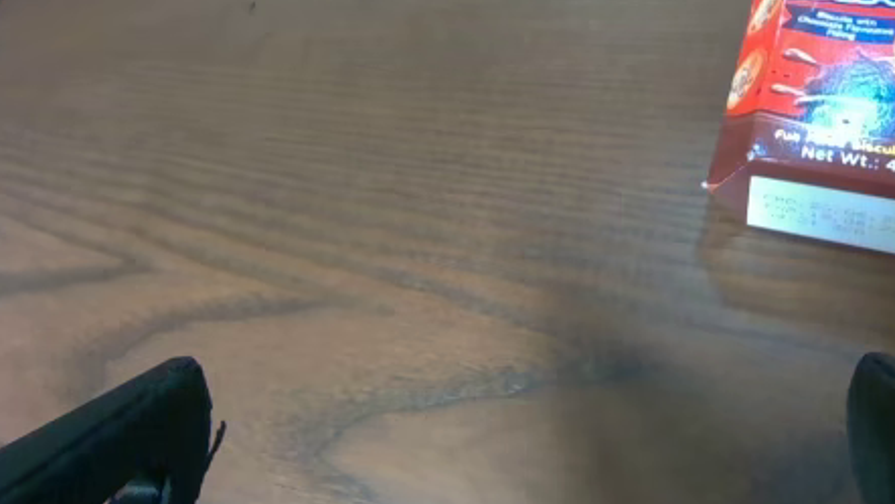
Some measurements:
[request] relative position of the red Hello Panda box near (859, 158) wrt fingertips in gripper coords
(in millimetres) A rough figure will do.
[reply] right by 89 mm, then up by 2 mm, then forward by 86 mm
